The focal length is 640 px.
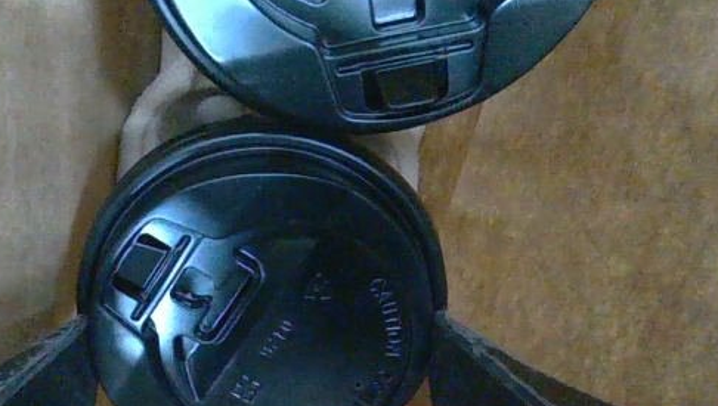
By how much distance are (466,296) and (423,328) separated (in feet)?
0.186

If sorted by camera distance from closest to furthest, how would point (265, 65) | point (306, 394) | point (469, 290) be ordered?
point (265, 65) < point (306, 394) < point (469, 290)

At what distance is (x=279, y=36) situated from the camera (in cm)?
11.2

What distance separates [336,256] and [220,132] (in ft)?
0.114

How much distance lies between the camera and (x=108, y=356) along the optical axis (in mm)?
128

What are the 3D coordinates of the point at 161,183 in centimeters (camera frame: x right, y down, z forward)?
(-4.0, -0.4, 12.7)

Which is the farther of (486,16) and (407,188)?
(407,188)

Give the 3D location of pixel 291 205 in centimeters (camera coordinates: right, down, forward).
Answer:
(-1.4, 0.1, 12.8)

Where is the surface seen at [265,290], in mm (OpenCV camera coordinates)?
(-20, 18, 131)

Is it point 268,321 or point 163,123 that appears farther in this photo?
point 163,123

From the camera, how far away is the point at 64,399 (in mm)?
113

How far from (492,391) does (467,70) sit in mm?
57

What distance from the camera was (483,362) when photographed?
114 mm

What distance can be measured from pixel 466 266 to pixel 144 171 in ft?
0.338

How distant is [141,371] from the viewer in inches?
5.08

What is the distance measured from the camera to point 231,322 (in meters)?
0.131

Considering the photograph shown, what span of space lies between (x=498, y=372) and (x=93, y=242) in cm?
8.3

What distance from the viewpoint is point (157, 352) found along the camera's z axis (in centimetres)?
12.8

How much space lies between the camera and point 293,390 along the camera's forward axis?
0.135 meters

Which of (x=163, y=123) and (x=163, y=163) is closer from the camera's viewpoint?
(x=163, y=163)

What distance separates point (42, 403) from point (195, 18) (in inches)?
2.80

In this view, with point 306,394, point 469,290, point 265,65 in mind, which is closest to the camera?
point 265,65

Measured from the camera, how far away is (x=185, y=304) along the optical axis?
0.129 metres
